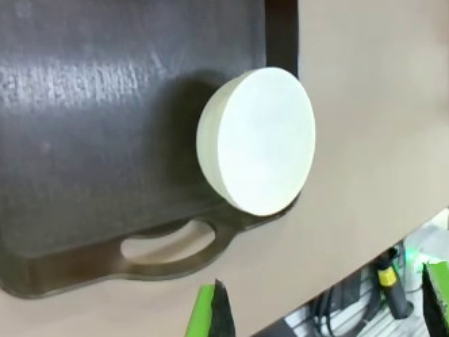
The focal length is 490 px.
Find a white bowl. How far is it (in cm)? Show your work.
Pixel: (257, 142)
Opposite edges: (256, 69), (256, 215)
Span in pixels = 215 − 69 = 146 px
Physical span ≈ 11.2 cm
Depth = focal length × physical span / span in pixels = 490 × 11.2 / 146 = 37.6 cm
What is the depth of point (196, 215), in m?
0.406
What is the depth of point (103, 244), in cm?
33.7
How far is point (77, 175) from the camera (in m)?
0.321
